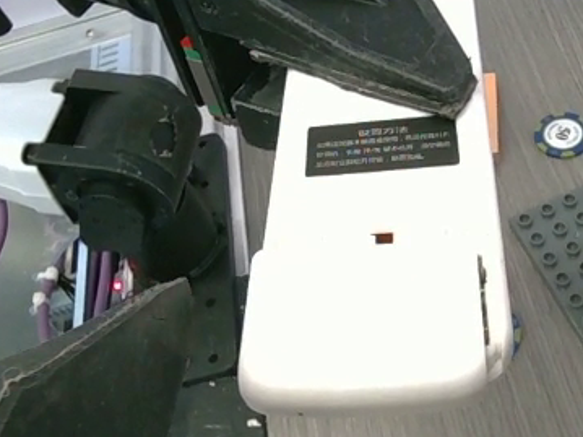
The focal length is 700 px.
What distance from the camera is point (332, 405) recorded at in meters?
0.135

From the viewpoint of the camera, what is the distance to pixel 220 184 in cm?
52.5

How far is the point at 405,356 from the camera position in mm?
134

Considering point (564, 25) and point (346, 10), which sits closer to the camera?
point (346, 10)

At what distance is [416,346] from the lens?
0.441ft

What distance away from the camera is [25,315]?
0.526 m

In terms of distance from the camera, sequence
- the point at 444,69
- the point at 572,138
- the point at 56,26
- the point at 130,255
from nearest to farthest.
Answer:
the point at 444,69 → the point at 130,255 → the point at 572,138 → the point at 56,26

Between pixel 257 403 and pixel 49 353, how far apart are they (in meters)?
0.043

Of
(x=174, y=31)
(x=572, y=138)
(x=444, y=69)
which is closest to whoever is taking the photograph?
(x=444, y=69)

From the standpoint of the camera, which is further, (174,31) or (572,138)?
(572,138)

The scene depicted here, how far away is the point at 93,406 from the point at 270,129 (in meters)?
0.124

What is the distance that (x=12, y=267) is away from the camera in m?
0.556

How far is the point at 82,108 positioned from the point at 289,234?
0.280 metres

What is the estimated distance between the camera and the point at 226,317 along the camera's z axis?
46.1 centimetres

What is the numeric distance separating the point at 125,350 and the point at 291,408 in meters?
0.034

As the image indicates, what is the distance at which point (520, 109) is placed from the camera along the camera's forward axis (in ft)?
1.618

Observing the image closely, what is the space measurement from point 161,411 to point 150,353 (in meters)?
0.015

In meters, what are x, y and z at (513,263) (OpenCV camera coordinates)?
(0.141, 0.029, 0.427)

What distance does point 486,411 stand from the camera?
1.260 ft

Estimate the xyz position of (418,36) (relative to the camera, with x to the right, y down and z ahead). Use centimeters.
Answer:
(3.2, -4.6, 17.5)

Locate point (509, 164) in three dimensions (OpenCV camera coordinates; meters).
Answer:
(0.151, -0.037, 0.470)

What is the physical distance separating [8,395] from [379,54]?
116 mm
